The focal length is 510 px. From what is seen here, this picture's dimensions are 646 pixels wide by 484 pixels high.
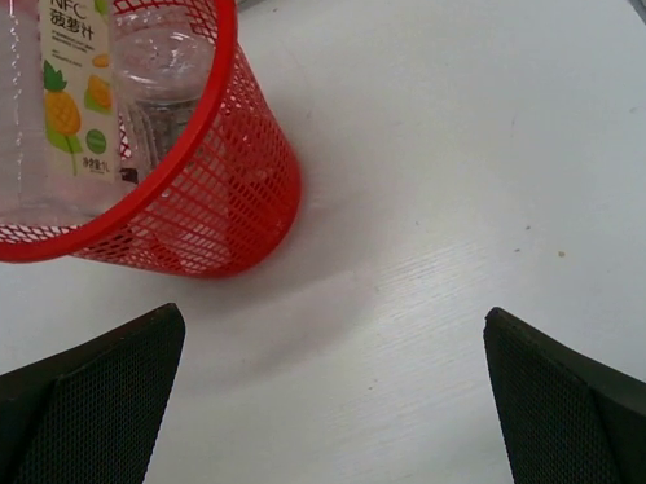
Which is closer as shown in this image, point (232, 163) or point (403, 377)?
point (232, 163)

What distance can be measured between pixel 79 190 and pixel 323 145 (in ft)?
0.83

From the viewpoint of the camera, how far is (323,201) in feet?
1.65

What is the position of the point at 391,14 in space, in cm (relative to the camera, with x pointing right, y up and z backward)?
(7.4, 24.2, -54.4)

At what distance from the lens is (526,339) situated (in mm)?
112

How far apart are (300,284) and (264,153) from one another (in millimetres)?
138

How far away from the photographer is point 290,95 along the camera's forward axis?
55.7cm

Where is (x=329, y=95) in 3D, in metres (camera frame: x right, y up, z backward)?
(0.007, 0.154, -0.540)

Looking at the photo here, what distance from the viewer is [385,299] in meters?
0.45

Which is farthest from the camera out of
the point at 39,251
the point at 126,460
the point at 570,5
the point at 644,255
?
the point at 570,5

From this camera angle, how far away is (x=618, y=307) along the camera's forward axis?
385 mm

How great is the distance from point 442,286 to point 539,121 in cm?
17.6

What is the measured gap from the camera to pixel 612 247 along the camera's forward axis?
399 millimetres

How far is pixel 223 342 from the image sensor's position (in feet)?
1.62

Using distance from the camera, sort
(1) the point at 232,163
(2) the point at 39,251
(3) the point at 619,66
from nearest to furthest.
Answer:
(2) the point at 39,251 → (1) the point at 232,163 → (3) the point at 619,66

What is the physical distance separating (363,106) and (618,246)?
274 mm

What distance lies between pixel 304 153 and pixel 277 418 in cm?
26.2

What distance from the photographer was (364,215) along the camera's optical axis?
0.48 meters

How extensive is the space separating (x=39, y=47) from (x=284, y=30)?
31.7 centimetres

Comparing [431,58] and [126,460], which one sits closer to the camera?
[126,460]

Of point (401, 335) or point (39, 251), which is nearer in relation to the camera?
point (39, 251)

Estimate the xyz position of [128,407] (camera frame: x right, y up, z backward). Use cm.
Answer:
(-4.5, -3.9, -12.0)

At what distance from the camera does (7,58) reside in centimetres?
32.7
